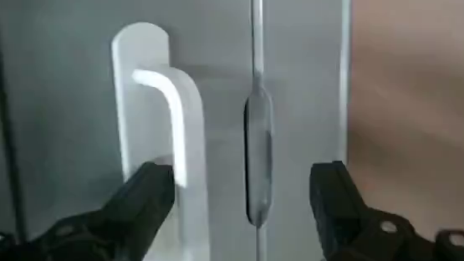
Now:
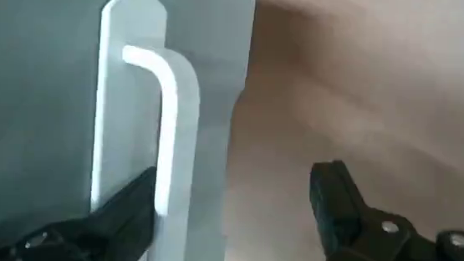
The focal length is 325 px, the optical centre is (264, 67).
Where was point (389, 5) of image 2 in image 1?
out of view
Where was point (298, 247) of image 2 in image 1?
out of view
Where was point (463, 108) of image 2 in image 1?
out of view
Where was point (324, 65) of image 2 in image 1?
out of view
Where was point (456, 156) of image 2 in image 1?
out of view
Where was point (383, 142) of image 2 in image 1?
out of view
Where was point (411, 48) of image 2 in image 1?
out of view
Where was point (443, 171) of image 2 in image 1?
out of view
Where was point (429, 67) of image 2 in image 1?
out of view
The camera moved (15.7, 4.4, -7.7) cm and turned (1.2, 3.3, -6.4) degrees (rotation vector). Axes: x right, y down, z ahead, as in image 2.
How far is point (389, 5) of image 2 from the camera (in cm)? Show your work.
Same point in image 1: out of view, so can't triangulate
Estimated depth: about 30.9 cm
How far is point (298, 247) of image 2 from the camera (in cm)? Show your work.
Same point in image 1: out of view, so can't triangulate
Estimated depth: about 37.9 cm
